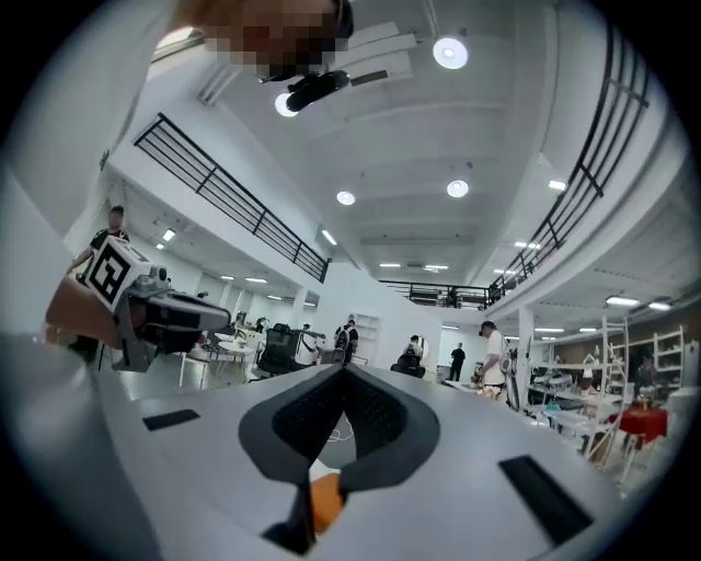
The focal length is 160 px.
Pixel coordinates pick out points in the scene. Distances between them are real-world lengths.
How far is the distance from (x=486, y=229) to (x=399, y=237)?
3677mm

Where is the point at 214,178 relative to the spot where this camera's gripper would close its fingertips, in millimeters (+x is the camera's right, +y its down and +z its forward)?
(-2670, -2157, 2338)

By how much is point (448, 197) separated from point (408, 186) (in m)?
1.44

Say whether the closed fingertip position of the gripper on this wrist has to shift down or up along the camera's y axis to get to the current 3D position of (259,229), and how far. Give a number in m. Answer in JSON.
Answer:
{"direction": "up", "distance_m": 1.333}

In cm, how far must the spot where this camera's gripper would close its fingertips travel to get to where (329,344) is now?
505.9

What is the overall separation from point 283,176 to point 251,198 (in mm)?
1472

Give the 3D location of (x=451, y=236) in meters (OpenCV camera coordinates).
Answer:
(4.452, -2.004, 6.271)

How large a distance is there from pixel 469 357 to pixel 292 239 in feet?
24.26

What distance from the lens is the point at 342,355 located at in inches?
138.42

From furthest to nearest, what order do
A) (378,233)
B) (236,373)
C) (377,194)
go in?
(378,233) > (377,194) > (236,373)

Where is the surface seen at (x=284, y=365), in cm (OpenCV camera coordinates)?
(-111.4, 144.9, 262.8)

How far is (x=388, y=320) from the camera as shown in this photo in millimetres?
4450

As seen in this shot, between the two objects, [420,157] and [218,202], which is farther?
[420,157]

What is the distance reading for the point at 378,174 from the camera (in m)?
4.67

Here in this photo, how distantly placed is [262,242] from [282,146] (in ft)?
9.75

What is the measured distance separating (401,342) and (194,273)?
27.367 feet

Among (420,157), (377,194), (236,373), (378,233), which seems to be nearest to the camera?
(236,373)

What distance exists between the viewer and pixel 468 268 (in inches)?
288.72

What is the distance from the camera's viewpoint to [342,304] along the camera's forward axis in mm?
5143

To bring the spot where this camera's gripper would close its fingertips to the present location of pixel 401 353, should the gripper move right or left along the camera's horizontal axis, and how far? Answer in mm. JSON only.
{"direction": "right", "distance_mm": 1412}

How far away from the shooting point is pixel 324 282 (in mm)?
5787

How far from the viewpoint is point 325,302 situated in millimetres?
5421

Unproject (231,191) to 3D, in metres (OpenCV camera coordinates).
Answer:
(-2.431, -1.923, 2.788)

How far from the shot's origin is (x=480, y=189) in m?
3.94

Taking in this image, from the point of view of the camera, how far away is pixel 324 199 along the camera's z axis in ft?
18.86

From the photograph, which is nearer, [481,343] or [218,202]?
[218,202]

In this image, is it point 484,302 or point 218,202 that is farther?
point 484,302
